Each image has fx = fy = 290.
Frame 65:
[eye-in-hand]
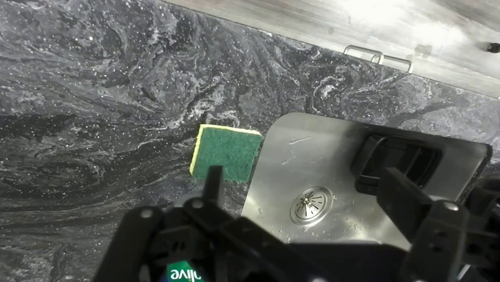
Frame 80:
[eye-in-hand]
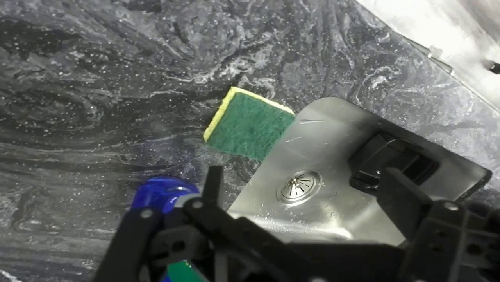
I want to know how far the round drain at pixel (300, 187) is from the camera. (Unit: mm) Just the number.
691

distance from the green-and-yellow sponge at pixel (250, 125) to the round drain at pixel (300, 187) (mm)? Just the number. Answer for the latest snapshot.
418

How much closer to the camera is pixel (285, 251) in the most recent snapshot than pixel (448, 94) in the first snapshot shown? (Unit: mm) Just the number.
396

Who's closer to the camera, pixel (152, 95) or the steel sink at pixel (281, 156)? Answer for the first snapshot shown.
pixel (152, 95)

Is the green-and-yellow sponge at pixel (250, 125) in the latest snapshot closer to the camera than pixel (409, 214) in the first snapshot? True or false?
false

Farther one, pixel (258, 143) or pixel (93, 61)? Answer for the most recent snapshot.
pixel (258, 143)

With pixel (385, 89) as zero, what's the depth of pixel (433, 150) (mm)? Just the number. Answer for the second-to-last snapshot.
273

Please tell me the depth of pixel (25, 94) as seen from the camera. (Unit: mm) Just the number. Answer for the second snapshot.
239

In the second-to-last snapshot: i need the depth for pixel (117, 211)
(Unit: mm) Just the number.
373

